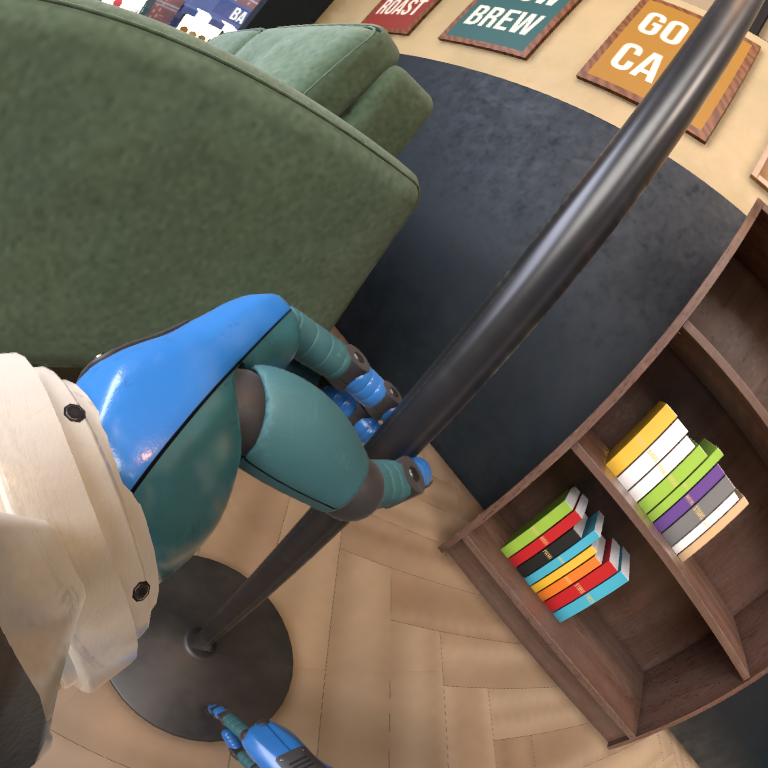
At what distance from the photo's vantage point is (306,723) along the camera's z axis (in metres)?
0.346

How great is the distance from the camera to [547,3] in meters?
0.772

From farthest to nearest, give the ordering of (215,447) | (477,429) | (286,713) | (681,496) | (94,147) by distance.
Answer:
(477,429) → (681,496) → (286,713) → (94,147) → (215,447)

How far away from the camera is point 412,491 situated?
5.34 inches

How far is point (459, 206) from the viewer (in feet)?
3.590

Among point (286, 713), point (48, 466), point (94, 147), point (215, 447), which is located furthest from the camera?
point (286, 713)

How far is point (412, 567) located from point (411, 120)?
34.96 inches

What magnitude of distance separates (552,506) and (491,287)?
643 mm

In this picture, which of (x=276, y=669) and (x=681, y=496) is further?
(x=681, y=496)

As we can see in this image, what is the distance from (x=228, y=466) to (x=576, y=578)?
870 millimetres

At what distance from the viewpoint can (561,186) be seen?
2.915ft

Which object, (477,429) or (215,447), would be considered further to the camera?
(477,429)

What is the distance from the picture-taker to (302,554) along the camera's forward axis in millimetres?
201

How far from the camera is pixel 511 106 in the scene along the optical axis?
953 mm

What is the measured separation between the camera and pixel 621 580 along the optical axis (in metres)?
0.605

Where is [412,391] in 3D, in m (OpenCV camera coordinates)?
(0.012, 0.003, 0.155)

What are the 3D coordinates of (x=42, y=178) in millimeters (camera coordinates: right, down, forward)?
(-336, -202, 205)

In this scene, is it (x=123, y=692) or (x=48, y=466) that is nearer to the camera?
(x=48, y=466)

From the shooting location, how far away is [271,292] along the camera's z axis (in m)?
0.533

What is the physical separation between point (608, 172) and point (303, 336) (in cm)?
13.2

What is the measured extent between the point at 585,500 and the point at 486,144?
113.2 cm

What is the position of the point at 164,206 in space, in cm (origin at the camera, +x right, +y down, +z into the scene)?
(-24.8, -20.1, 32.8)

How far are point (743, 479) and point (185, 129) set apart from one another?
1257 mm
